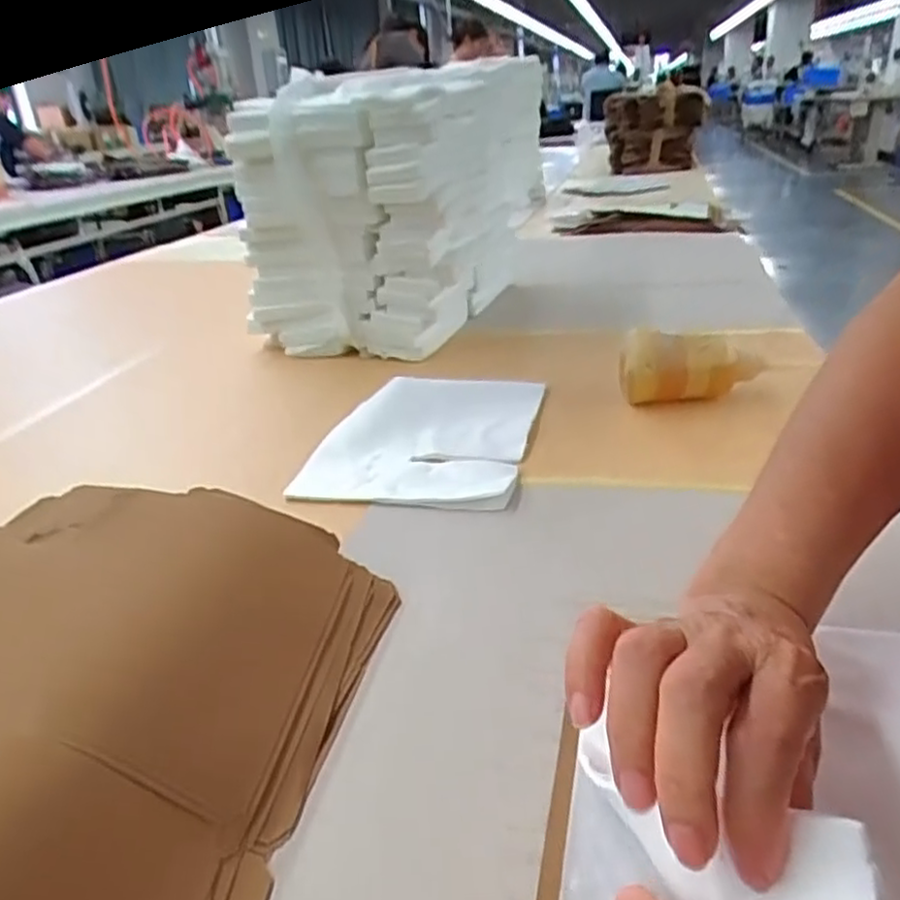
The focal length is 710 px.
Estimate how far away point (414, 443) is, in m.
0.608
